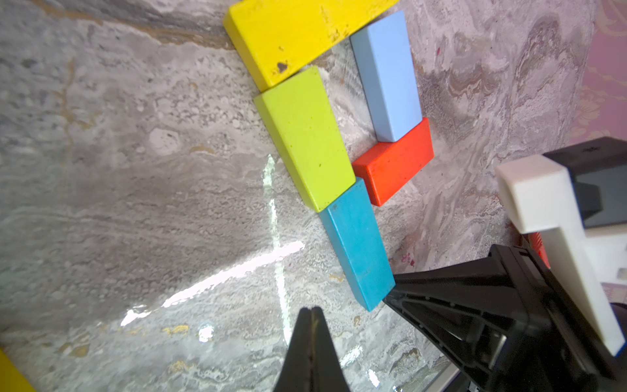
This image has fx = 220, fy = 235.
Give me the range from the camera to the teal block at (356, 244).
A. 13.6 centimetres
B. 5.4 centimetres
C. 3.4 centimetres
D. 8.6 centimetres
A.
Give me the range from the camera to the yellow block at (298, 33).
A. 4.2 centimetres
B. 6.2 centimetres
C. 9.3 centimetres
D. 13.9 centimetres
C.
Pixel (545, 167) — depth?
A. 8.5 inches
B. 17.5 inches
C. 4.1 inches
C.
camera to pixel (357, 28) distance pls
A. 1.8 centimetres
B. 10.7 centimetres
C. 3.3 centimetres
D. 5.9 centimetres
B.
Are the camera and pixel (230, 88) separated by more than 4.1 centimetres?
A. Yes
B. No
A.
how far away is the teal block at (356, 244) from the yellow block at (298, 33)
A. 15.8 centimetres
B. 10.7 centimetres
B.
